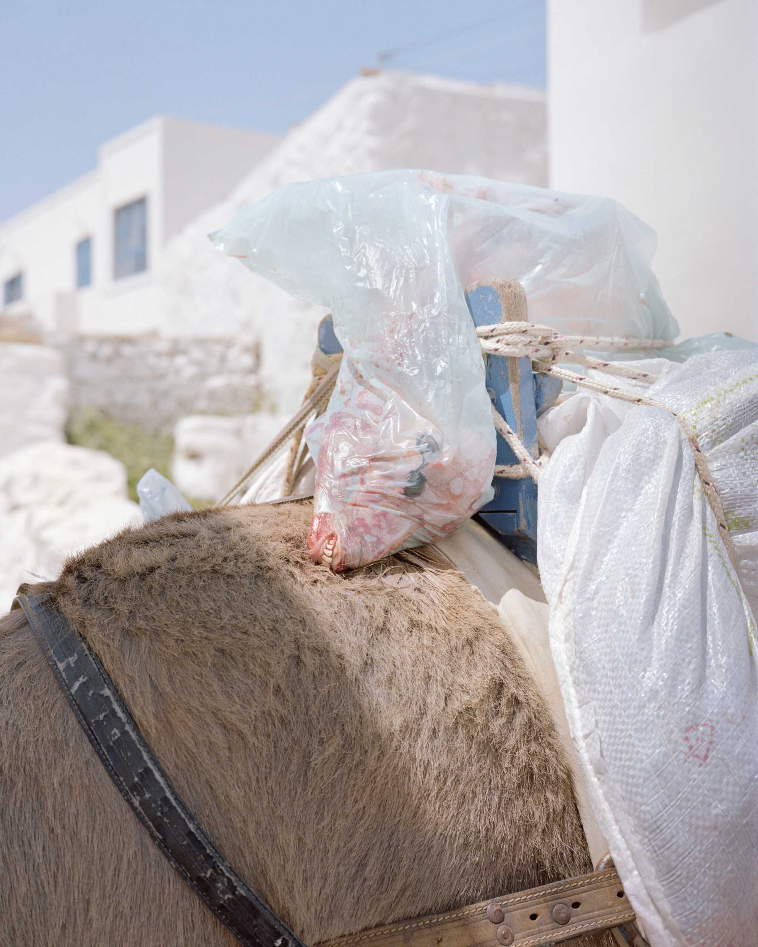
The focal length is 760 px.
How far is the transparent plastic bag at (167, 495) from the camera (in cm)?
149.8
